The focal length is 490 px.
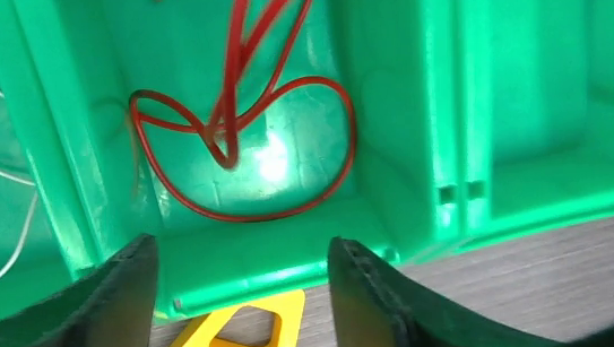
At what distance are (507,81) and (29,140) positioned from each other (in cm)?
21.3

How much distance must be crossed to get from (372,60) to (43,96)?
0.385 feet

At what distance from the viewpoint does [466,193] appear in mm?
171

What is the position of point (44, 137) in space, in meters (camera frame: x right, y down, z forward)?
(-0.075, -0.010, 0.133)

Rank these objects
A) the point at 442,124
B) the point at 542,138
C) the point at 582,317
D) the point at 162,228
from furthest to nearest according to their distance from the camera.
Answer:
the point at 582,317, the point at 542,138, the point at 162,228, the point at 442,124

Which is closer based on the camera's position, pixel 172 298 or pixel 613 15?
pixel 172 298

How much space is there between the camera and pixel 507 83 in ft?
0.82

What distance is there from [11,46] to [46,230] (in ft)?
0.38

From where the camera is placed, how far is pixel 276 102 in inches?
8.80

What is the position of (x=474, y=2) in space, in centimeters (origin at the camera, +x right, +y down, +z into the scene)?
(4.9, -5.0, 14.9)

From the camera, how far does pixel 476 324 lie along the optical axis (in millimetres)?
81

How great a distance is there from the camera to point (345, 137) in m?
0.24

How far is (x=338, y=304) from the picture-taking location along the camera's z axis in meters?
0.13

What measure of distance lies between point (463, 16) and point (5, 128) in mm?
184

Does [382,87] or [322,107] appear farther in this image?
[322,107]

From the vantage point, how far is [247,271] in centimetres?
20.6

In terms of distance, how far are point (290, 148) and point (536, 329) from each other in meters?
0.20

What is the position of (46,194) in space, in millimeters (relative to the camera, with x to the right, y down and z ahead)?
(-78, 6, 139)

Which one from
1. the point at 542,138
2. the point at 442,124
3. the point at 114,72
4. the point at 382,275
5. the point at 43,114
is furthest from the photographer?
the point at 542,138

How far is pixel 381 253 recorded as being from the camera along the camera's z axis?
213mm

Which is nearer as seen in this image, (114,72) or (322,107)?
(114,72)

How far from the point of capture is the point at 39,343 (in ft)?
0.21

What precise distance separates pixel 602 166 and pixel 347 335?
19.1 cm
